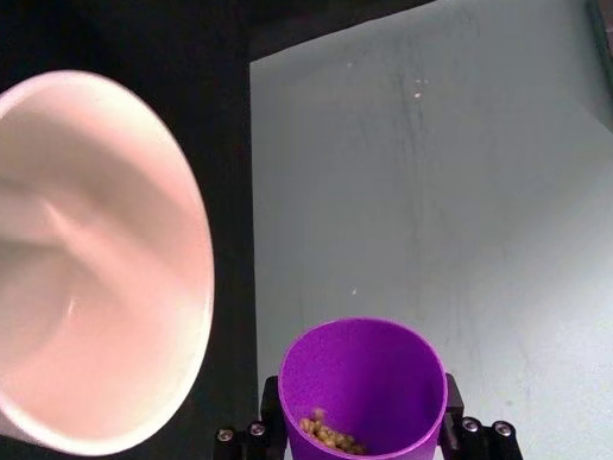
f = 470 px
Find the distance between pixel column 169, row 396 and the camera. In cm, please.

19.2 centimeters

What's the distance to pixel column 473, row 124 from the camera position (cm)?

74.3 centimeters

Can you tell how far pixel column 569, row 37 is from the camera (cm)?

72.9 centimeters

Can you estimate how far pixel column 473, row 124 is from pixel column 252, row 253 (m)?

0.468 meters

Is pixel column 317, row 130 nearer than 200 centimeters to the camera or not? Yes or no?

yes

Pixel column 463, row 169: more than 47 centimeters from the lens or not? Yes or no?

yes

